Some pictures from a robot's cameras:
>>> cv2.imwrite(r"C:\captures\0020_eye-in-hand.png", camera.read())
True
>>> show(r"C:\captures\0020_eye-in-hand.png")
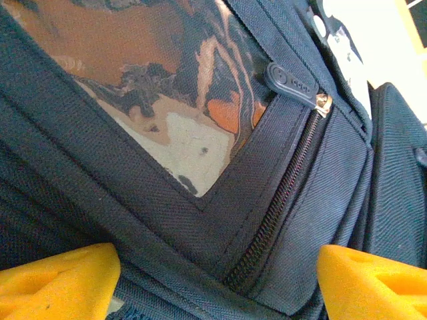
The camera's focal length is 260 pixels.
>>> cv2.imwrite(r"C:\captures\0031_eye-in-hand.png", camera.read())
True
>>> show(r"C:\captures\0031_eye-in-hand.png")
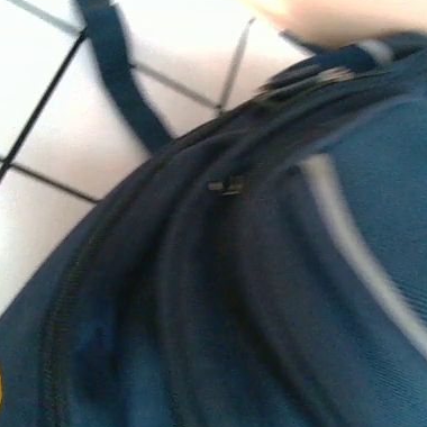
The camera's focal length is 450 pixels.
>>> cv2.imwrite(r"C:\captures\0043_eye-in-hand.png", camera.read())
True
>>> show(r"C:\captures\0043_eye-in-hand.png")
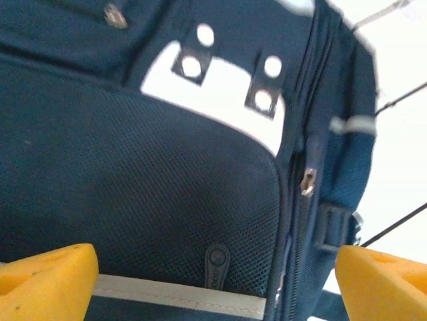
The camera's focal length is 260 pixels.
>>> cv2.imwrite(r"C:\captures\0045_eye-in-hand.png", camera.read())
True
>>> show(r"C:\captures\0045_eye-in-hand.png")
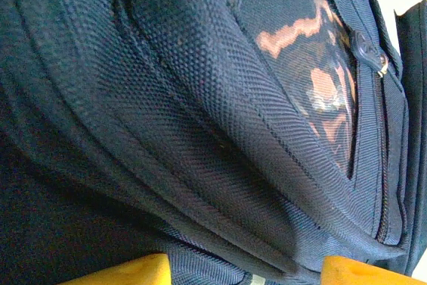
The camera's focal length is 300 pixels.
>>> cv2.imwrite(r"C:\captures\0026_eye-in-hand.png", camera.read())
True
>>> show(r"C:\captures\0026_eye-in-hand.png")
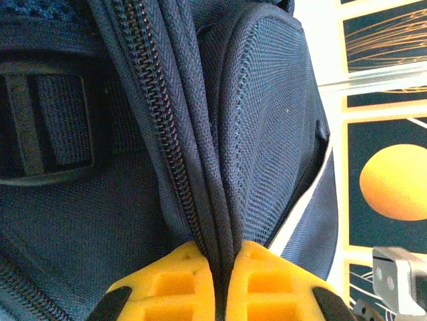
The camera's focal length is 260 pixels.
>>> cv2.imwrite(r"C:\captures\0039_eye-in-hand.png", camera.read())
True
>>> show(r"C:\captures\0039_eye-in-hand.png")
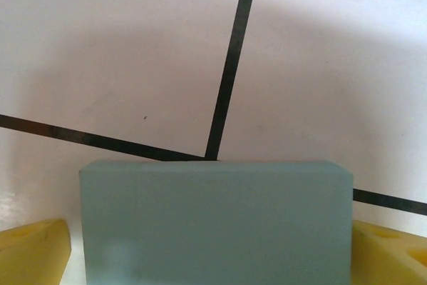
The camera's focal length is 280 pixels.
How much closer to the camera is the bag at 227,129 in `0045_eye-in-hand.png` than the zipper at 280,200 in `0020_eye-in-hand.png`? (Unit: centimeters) 5.3 cm
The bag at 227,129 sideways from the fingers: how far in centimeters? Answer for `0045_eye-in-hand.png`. 0.5 cm to the left
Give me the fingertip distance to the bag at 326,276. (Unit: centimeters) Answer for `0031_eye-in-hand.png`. 6.8 cm
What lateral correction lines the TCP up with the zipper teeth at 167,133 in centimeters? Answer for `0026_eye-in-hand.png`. 1.4 cm to the left
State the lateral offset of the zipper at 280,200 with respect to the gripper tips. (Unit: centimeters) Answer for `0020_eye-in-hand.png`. 3.3 cm to the right
